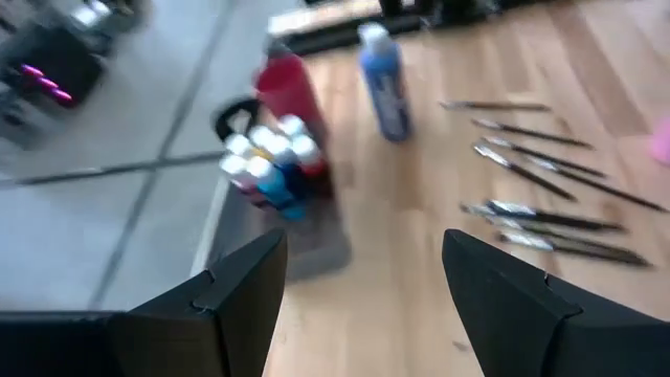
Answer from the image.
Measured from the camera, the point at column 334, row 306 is 15.5 in away.
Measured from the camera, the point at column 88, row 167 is 91.7 in away.
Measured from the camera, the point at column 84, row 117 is 108.7 in away.
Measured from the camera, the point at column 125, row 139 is 94.0 in away.
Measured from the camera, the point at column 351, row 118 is 21.9 in away.
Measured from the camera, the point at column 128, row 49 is 127.9 in away.
